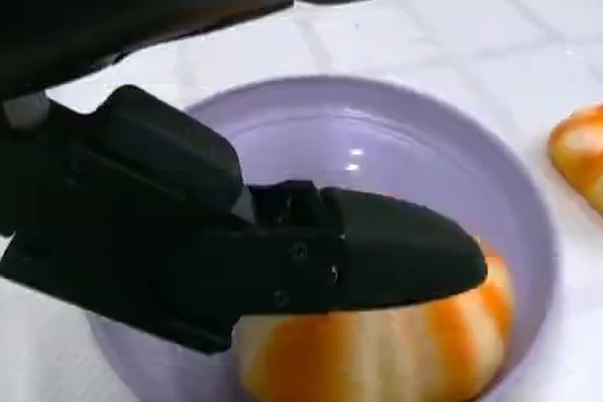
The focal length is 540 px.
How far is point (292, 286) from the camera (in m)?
0.109
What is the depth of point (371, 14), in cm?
41.1
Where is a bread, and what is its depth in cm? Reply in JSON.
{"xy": [357, 378], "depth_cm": 16.2}
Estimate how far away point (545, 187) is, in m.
0.277
